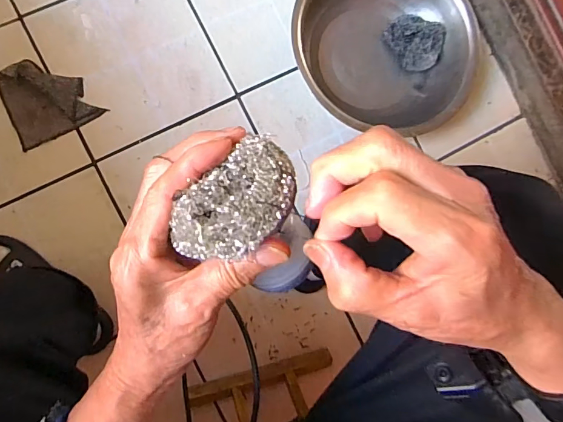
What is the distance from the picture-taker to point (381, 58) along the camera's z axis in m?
0.875

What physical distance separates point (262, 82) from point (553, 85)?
597 mm

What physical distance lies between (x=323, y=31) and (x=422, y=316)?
2.504 feet

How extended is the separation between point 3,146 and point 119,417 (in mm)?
657

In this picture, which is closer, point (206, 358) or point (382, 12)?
point (206, 358)

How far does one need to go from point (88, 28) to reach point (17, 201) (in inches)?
13.78

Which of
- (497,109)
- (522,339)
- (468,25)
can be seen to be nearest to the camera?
(522,339)

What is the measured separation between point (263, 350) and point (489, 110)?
0.709 meters

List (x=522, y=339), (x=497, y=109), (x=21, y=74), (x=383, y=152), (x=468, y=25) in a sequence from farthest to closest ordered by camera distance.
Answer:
(x=497, y=109) → (x=468, y=25) → (x=21, y=74) → (x=522, y=339) → (x=383, y=152)

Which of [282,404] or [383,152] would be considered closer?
[383,152]

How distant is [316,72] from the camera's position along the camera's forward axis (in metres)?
0.831

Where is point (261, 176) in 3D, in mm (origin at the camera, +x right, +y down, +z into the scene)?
(-12, -18, 214)

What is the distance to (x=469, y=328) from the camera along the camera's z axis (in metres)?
0.210

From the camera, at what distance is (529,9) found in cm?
90.0

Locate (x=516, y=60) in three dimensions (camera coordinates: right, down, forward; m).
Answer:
(0.485, -0.319, 0.928)

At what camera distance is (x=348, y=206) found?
0.611 feet

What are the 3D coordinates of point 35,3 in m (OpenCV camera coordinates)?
(-0.461, -0.387, 0.714)

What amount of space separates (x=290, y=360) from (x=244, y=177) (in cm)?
64.9

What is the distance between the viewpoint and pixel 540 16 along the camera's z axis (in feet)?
2.972

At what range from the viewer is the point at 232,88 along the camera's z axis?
803mm

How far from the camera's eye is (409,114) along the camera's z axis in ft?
2.913

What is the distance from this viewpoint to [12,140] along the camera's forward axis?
2.277 ft
